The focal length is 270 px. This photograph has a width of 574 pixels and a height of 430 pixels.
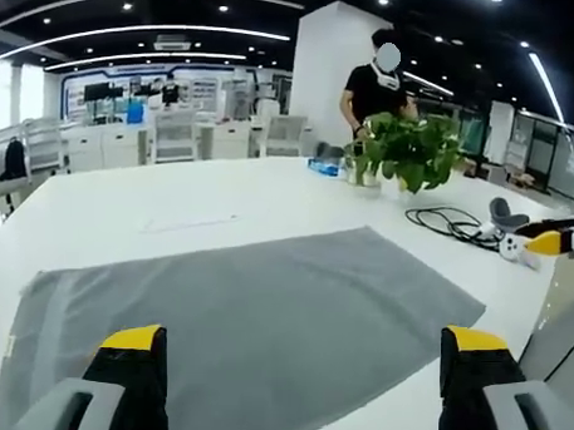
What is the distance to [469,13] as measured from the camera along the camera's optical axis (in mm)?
2138

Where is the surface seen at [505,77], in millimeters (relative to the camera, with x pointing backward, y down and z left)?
(-3303, -2717, -4157)

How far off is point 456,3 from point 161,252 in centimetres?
401.0

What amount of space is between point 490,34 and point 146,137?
4844mm

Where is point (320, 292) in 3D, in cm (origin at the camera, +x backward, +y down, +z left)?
(-38.6, 11.7, -4.9)

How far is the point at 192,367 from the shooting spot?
24.2 cm

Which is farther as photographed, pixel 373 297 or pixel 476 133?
pixel 476 133

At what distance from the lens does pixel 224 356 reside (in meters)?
0.264

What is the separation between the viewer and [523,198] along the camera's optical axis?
44.19 inches

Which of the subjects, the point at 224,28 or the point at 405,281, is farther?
the point at 224,28

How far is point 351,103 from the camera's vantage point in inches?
64.84

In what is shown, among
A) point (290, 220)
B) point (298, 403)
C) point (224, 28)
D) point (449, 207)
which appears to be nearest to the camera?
point (298, 403)

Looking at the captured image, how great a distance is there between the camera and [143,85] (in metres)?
4.845

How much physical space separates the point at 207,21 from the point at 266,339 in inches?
219.32

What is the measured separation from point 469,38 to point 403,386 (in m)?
4.740

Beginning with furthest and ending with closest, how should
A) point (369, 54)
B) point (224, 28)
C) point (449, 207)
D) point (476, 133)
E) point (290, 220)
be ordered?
point (224, 28), point (369, 54), point (476, 133), point (449, 207), point (290, 220)

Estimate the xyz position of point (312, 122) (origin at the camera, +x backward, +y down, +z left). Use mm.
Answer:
(-3422, -1250, -320)

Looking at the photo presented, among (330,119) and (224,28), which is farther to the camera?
(224,28)

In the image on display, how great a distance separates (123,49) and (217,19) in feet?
9.025

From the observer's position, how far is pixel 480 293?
14.83 inches

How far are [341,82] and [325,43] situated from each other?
65.9 cm

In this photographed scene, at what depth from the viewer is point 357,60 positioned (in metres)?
3.056

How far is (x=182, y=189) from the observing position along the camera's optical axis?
752 millimetres
